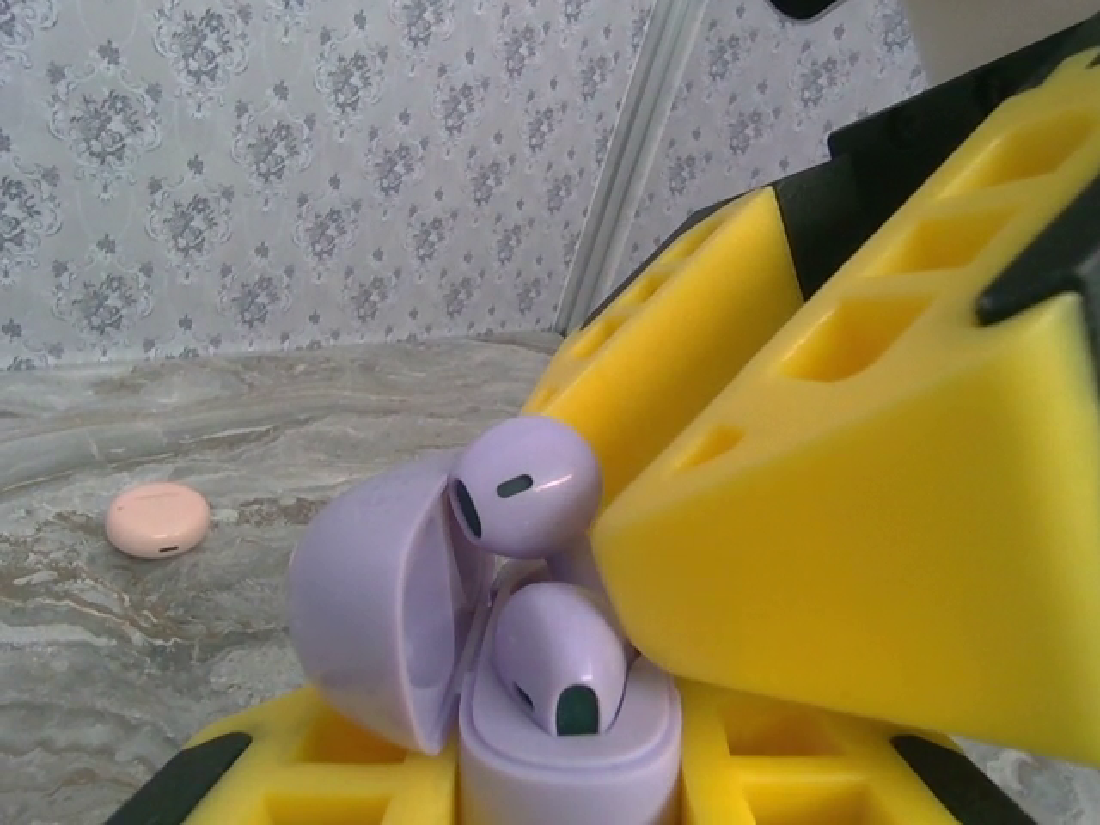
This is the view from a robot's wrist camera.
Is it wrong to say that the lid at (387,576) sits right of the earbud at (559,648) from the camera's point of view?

yes

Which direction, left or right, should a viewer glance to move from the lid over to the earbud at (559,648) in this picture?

right

